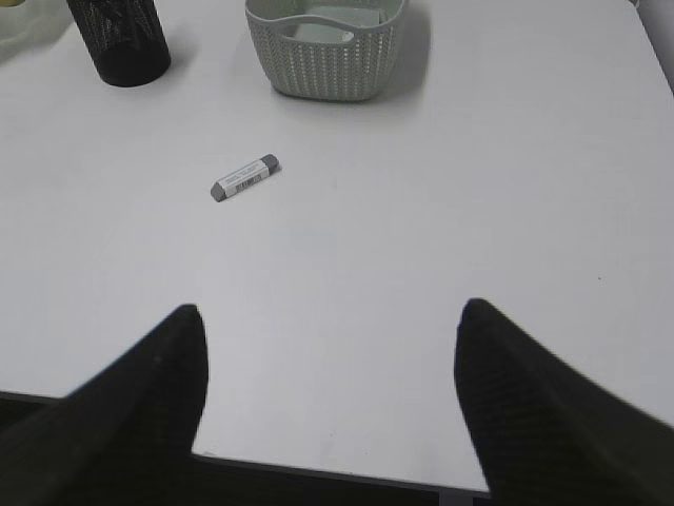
The distance separating the basket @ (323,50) from the fingertips is 39 centimetres.
